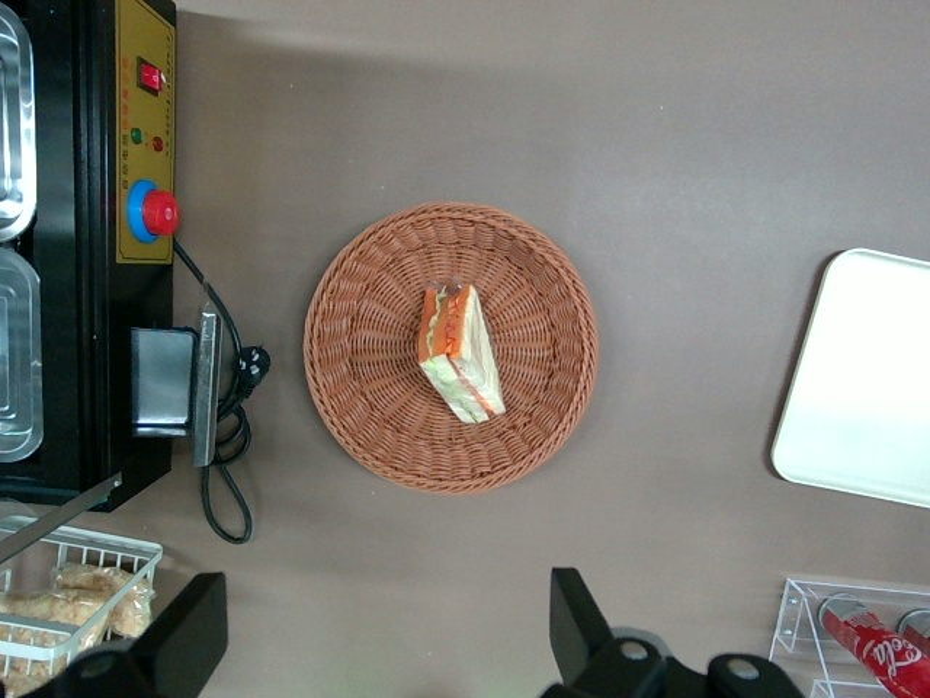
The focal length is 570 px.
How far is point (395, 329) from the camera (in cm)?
59.9
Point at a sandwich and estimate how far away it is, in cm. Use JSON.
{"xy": [462, 354], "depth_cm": 48.4}
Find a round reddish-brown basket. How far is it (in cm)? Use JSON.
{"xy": [365, 422], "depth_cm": 59.9}
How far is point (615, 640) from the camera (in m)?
0.11
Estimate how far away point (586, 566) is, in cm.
65.5
